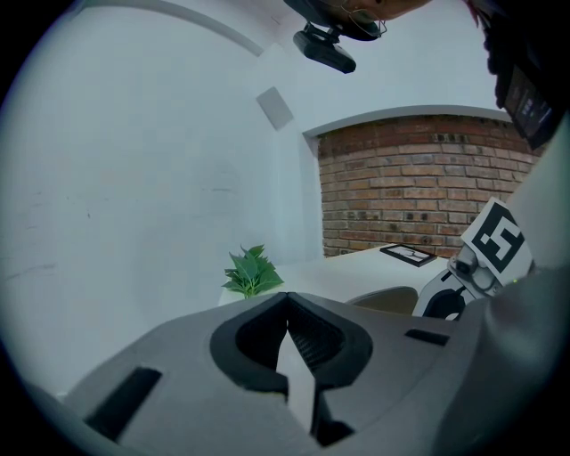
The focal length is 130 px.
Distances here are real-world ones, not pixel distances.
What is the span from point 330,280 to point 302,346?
321mm

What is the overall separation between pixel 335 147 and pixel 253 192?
579 mm

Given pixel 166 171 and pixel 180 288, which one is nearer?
pixel 166 171

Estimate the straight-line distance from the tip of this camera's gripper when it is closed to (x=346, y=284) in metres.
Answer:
0.291

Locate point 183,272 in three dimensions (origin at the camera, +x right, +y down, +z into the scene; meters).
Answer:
(-0.359, 0.158, 0.397)

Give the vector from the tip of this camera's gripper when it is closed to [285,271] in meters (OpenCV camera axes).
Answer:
(-0.007, 0.097, 0.339)

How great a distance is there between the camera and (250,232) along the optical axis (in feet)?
2.057

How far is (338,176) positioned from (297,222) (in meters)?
0.382

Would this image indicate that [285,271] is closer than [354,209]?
Yes

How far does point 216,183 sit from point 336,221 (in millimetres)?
690

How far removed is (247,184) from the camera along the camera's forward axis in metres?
0.603

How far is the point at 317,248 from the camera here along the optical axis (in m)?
0.856

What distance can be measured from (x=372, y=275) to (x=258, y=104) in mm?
994

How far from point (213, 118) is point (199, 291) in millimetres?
715

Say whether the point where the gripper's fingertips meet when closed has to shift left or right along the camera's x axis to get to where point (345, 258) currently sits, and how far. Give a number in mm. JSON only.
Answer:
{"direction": "right", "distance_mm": 233}

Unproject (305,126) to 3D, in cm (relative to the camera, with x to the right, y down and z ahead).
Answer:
(12.0, -59.0, 66.4)

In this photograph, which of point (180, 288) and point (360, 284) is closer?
point (360, 284)

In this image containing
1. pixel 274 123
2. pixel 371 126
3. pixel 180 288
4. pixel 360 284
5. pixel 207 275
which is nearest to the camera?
pixel 360 284

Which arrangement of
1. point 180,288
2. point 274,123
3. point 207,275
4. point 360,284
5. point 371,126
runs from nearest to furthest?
1. point 360,284
2. point 180,288
3. point 207,275
4. point 371,126
5. point 274,123

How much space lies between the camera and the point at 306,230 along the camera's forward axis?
755 mm

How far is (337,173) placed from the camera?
759mm

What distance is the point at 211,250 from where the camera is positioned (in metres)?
0.481

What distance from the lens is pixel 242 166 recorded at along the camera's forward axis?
1.893 feet

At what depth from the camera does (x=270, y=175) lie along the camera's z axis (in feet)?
2.348

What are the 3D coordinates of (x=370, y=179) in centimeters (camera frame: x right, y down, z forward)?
(47.4, -26.7, 64.6)

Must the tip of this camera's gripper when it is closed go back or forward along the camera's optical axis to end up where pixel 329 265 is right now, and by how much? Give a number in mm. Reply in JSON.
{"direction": "forward", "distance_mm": 349}

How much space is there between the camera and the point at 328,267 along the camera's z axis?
448 mm
